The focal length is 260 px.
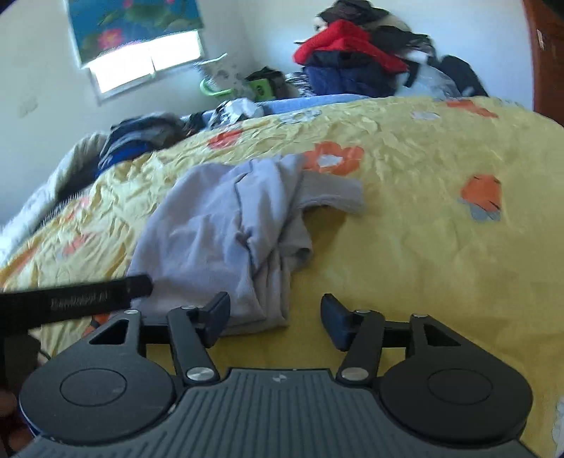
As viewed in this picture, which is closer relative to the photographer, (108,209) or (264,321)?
(264,321)

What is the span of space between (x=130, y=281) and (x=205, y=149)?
458 millimetres

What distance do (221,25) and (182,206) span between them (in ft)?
8.978

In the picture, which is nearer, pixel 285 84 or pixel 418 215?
pixel 418 215

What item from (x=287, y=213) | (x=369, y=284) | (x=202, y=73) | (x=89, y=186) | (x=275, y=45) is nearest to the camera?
(x=369, y=284)

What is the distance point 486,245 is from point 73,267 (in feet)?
1.570

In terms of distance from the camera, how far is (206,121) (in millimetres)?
1062

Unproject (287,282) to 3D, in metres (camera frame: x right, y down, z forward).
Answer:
(0.007, 0.031, 0.174)

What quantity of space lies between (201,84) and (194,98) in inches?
9.96

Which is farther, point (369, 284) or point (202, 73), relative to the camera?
point (202, 73)

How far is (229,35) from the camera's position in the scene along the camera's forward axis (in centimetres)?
209.0

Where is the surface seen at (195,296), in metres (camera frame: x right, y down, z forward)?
(-0.059, 0.044, 0.179)

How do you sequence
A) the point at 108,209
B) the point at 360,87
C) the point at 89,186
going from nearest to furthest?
the point at 108,209
the point at 89,186
the point at 360,87

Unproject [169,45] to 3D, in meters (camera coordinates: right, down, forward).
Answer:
(-0.975, -1.706, 1.744)

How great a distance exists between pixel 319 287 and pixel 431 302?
77 mm

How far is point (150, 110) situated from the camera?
183.1cm

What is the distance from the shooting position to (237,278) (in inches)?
6.96

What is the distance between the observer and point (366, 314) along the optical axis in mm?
91

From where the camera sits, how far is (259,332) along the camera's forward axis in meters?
0.158

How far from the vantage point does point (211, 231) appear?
224 millimetres

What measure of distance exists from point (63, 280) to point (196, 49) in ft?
8.263

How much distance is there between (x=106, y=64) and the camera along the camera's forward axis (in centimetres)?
143.2

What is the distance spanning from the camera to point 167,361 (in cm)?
14.9
